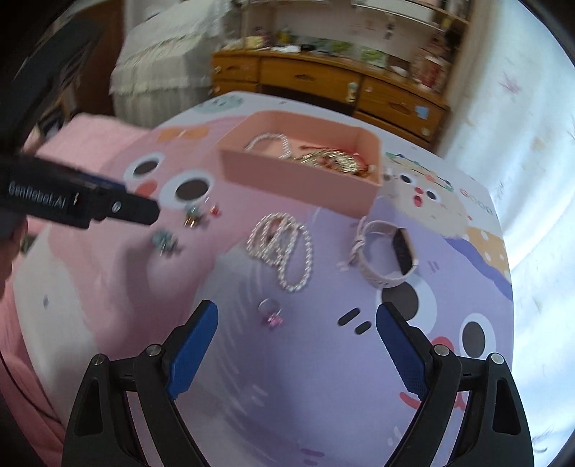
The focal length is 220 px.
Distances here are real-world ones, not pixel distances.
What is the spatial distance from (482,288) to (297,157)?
0.292m

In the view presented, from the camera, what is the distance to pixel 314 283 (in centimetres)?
17.9

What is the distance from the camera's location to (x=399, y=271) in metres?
0.194

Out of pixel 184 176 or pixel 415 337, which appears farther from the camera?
pixel 184 176

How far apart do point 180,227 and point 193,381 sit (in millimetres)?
143

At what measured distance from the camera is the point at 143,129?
1.884 ft

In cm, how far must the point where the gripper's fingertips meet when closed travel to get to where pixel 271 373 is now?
5.5

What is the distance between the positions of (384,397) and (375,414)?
15 mm

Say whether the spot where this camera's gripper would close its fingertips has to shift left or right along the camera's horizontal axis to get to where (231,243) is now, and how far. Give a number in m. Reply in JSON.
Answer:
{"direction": "left", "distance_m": 0.061}

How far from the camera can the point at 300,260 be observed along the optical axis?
7.47 inches

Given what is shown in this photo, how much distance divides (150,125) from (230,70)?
900 millimetres

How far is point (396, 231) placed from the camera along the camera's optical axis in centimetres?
20.2

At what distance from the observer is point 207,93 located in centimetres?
103.5

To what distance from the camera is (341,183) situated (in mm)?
198

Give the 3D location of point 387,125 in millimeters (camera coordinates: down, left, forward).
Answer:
(-488, -360, 736)

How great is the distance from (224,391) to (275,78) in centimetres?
110.6

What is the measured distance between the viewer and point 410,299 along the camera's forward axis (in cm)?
17.8

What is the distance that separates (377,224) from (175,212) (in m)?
0.207

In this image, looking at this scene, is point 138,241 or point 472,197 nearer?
point 138,241

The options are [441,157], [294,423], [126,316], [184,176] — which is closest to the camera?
[294,423]

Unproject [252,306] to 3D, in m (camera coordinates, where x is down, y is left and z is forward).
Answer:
(0.046, 0.034, 0.162)

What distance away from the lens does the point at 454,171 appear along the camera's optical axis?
0.342 m

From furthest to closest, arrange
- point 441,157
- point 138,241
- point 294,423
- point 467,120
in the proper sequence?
point 441,157 > point 467,120 > point 138,241 > point 294,423

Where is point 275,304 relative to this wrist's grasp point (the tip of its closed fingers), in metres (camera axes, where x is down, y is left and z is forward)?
(0.008, 0.018, 0.036)

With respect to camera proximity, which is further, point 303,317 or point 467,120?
point 467,120

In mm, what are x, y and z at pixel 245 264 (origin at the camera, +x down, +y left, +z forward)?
(15, 43, 183)

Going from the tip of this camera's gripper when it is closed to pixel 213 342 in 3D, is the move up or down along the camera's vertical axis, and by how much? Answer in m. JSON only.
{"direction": "down", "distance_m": 0.033}
